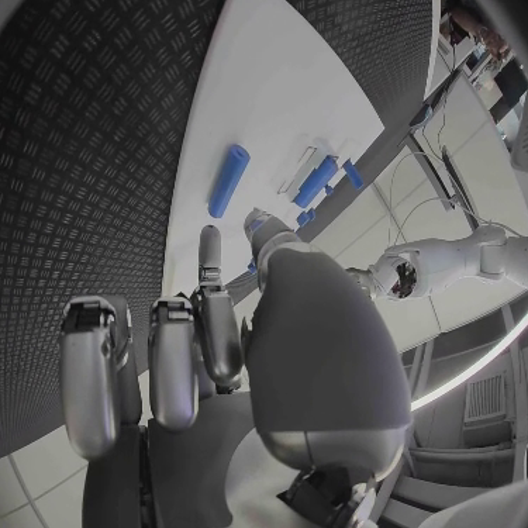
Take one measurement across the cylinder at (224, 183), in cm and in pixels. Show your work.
Physical span ~ 5.0 cm
Edge pixels: (210, 214), (242, 147)
Apparent span = sqrt((242 - 210)**2 + (214 - 147)**2) = 74 px
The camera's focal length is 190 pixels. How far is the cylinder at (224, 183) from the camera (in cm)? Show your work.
Depth = focal length * physical span / apparent span = 190 * 5.0 / 74 = 12.8 cm
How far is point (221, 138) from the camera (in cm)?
10.4
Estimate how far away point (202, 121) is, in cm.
8.6
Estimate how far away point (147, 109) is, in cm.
6.6
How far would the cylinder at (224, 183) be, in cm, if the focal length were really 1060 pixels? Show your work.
Depth = focal length * physical span / apparent span = 1060 * 5.0 / 74 = 71.6 cm
